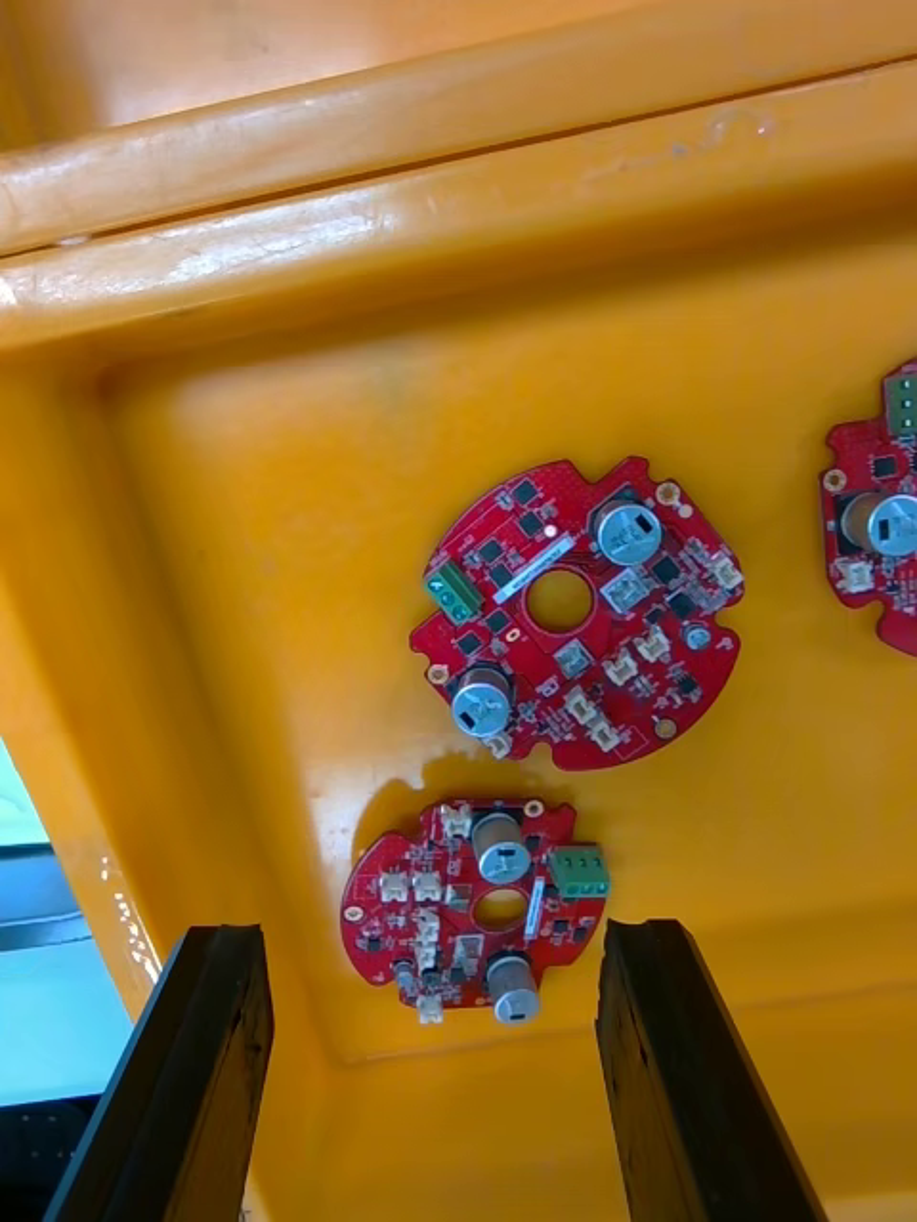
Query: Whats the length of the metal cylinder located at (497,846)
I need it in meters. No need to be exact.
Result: 0.02
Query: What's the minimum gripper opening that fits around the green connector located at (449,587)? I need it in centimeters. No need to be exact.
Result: 1
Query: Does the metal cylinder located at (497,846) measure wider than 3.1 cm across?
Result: No
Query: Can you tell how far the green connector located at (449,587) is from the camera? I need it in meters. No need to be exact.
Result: 0.20
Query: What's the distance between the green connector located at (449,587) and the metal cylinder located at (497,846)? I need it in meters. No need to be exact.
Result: 0.08
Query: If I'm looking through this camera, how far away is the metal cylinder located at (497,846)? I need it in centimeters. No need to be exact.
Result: 22
